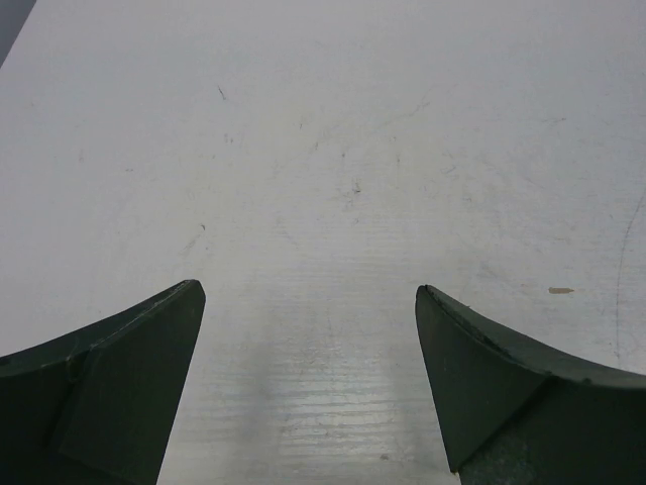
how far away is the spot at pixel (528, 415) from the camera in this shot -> Depth: 0.068 metres.
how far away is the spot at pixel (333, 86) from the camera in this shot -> Depth: 0.287 metres.
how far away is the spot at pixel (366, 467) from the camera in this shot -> Depth: 0.173 metres.
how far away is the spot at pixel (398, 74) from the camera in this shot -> Depth: 0.288 metres.
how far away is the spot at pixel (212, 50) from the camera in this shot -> Depth: 0.318 metres.
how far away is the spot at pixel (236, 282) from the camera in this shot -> Depth: 0.220 metres.
